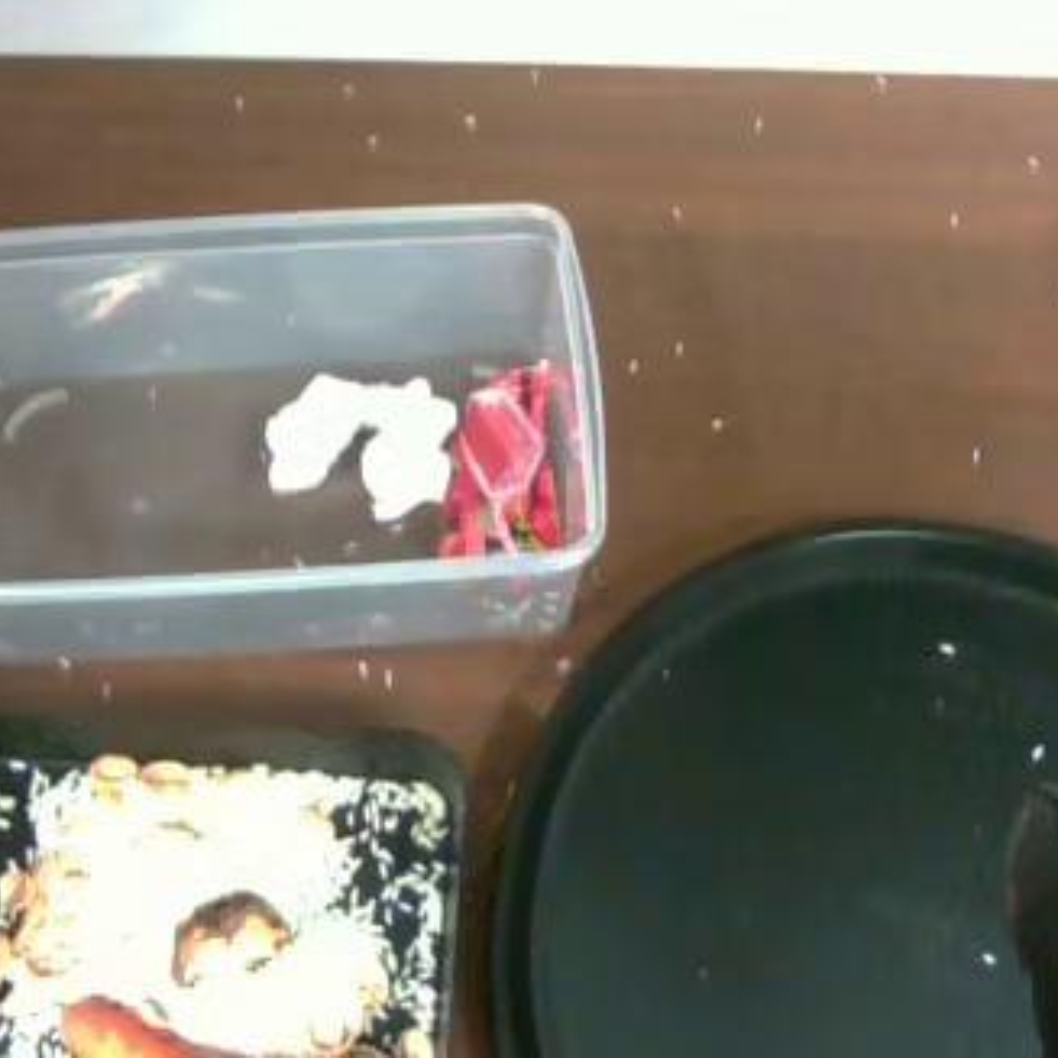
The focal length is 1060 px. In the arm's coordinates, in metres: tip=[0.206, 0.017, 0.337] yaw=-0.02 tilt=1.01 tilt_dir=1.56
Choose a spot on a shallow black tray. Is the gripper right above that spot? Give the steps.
Shallow black tray: pixel (409, 784)
Spot straight below the gripper: below the image
Gap right in the image ≈ -0.046 m
Gap up in the image ≈ 0.102 m
Image right, in the arm's axes = (cos(yaw), sin(yaw)) = (cos(-0.02), sin(-0.02)) = (1.000, -0.020)
Image up, in the arm's axes = (-sin(yaw), cos(yaw)) = (0.020, 1.000)
Move = gap right × image right + gap up × image up = -0.046 × (1.000, -0.020) + 0.102 × (0.020, 1.000) = (-0.044, 0.103) m
Goal = tip + move = (0.206, 0.017) + (-0.044, 0.103) = (0.162, 0.120) m
Distance to move = √((-0.044)² + 0.103²) = 0.112 m
Lined up (within 0.02 m)? 0.112 ≥ 0.02, so no
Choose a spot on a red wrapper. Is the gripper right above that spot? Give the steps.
Red wrapper: pixel (512, 461)
Spot straight below the gripper: below the image
Gap right in the image ≈ -0.003 m
Gap up in the image ≈ 0.257 m
Image right, in the arm's axes = (cos(yaw), sin(yaw)) = (cos(-0.02), sin(-0.02)) = (1.000, -0.020)
Image up, in the arm's axes = (-sin(yaw), cos(yaw)) = (0.020, 1.000)
Move = gap right × image right + gap up × image up = -0.003 × (1.000, -0.020) + 0.257 × (0.020, 1.000) = (0.002, 0.257) m
Goal = tip + move = (0.206, 0.017) + (0.002, 0.257) = (0.208, 0.274) m
Distance to move = √(0.002² + 0.257²) = 0.257 m
Lined up (within 0.02 m)? 0.257 ≥ 0.02, so no
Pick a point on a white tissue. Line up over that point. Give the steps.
White tissue: pixel (402, 425)
Spot straight below the gripper: below the image
Gap right in the image ≈ -0.057 m
Gap up in the image ≈ 0.274 m
Image right, in the arm's axes = (cos(yaw), sin(yaw)) = (cos(-0.02), sin(-0.02)) = (1.000, -0.020)
Image up, in the arm's axes = (-sin(yaw), cos(yaw)) = (0.020, 1.000)
Move = gap right × image right + gap up × image up = -0.057 × (1.000, -0.020) + 0.274 × (0.020, 1.000) = (-0.052, 0.275) m
Goal = tip + move = (0.206, 0.017) + (-0.052, 0.275) = (0.154, 0.292) m
Distance to move = √((-0.052)² + 0.275²) = 0.280 m
Lined up before moving (within 0.02 m)? 0.280 ≥ 0.02, so no
